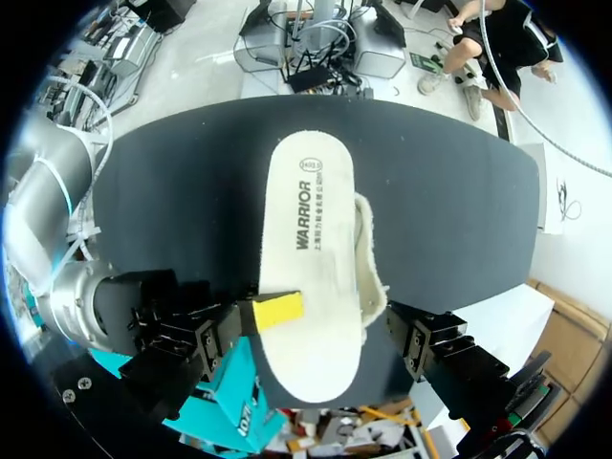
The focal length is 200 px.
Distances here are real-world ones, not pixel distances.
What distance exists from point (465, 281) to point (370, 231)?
27.0 cm

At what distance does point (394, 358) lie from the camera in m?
0.35

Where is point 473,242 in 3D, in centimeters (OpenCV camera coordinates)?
(31.4, 1.4, 29.9)

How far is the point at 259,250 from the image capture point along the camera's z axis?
0.29 metres

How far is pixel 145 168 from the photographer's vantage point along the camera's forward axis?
0.857 ft

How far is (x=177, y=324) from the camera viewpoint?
0.208 feet

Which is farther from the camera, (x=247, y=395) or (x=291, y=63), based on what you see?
(x=291, y=63)

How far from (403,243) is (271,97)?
304 mm

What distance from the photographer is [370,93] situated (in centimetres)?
76.6

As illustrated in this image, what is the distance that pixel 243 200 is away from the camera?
10.93 inches

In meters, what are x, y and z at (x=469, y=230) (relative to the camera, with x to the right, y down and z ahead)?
(0.297, -0.008, 0.294)

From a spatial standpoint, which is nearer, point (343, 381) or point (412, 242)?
point (343, 381)

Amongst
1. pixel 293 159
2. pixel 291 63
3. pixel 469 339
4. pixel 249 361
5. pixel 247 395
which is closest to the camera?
pixel 469 339

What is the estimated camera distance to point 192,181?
270 mm

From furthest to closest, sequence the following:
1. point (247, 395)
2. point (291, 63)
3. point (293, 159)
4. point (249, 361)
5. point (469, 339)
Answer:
point (291, 63) → point (249, 361) → point (247, 395) → point (293, 159) → point (469, 339)

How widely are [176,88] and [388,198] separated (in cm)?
143.7

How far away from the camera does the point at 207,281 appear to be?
30.2 cm

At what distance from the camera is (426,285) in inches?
12.30

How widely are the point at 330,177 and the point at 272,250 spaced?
70 mm

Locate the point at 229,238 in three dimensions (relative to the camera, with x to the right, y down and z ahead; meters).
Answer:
(-0.124, 0.005, 0.288)

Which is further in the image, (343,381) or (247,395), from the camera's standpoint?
(247,395)

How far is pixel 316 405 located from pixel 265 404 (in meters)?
0.13

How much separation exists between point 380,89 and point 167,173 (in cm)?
104.3
